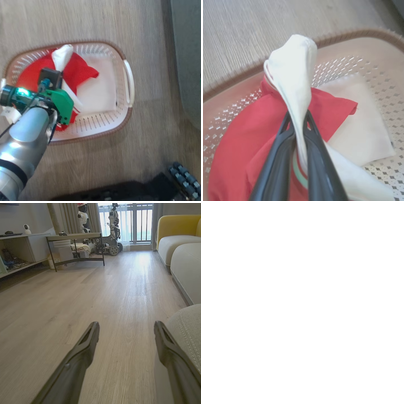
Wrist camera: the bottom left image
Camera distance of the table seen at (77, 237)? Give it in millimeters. It's about 1806 mm away.
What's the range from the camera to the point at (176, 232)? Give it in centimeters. About 214.5 cm from the camera.
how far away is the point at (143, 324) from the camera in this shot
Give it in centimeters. Looks like 80.3 cm.
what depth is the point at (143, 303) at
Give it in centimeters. It's 103.1 cm away.
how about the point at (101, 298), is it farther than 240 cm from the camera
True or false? False.
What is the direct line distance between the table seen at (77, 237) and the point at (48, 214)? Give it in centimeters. Roughly 148.3 cm in a straight line.
